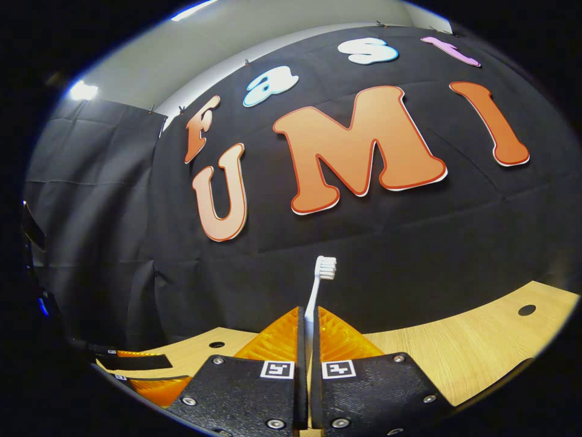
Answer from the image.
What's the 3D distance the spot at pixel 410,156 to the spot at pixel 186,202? Somewhere around 757 mm.
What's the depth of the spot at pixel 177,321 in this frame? Depth: 623 mm.
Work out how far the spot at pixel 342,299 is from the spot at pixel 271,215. About 296 mm, straight-line.
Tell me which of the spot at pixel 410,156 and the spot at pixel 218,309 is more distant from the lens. It would be the spot at pixel 218,309.
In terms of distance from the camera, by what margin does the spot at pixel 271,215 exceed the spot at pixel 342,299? That's about 84 mm.
